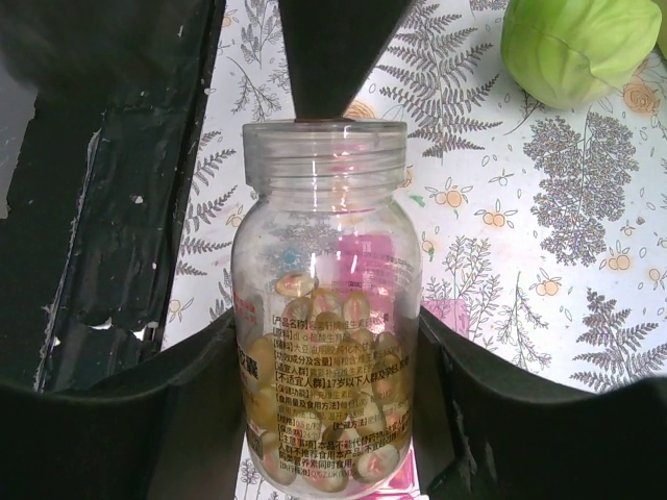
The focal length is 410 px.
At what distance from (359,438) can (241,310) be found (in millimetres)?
44

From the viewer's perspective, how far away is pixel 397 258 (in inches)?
3.98

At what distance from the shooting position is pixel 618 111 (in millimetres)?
326

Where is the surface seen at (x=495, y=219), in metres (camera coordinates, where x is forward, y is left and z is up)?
(0.303, -0.120, 0.026)

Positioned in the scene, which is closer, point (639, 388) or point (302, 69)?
point (639, 388)

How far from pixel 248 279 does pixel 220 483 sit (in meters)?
0.050

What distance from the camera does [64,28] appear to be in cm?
33.1

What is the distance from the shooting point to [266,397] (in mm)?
102

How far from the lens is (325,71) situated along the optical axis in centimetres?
11.8

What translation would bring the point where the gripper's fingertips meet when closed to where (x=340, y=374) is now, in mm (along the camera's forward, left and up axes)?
(-52, -3, -9)

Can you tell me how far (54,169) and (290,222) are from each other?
292 millimetres

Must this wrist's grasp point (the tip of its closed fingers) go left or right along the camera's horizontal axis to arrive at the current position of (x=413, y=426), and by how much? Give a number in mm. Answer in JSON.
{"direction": "right", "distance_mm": 26}

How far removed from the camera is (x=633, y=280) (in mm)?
296

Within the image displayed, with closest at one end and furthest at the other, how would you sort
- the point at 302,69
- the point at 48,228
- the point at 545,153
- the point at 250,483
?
the point at 302,69, the point at 250,483, the point at 48,228, the point at 545,153

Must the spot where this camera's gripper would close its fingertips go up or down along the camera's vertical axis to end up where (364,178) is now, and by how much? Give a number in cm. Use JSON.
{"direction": "up", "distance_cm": 3.6}

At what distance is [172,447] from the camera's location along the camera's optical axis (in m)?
0.069

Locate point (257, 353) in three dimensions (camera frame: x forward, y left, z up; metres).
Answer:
(0.102, 0.019, -0.025)

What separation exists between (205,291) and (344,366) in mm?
210

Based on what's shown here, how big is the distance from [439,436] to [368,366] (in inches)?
0.92

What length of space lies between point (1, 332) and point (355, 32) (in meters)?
0.306

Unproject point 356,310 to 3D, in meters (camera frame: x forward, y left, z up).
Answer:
(0.097, -0.005, -0.013)

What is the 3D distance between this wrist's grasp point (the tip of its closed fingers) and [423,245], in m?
0.164

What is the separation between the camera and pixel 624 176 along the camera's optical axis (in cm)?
31.4

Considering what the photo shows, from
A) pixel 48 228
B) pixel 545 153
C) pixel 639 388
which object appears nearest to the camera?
pixel 639 388

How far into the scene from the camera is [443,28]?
34.0 cm

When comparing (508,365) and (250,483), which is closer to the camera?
(508,365)

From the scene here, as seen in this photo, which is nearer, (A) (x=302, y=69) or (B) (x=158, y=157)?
(A) (x=302, y=69)
